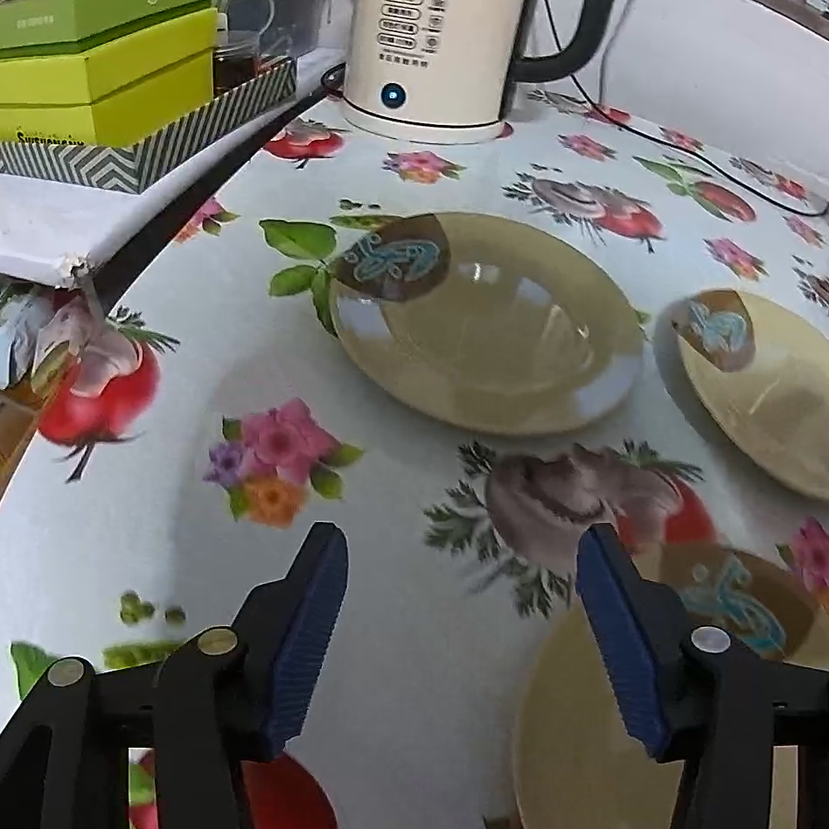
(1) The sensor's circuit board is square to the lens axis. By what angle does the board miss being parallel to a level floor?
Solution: 38 degrees
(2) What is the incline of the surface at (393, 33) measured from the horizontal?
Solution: 87 degrees
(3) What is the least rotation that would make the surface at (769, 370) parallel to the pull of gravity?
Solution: 84 degrees
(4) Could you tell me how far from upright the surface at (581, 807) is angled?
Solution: 72 degrees
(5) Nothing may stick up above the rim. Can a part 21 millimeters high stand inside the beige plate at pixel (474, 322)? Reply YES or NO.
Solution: NO
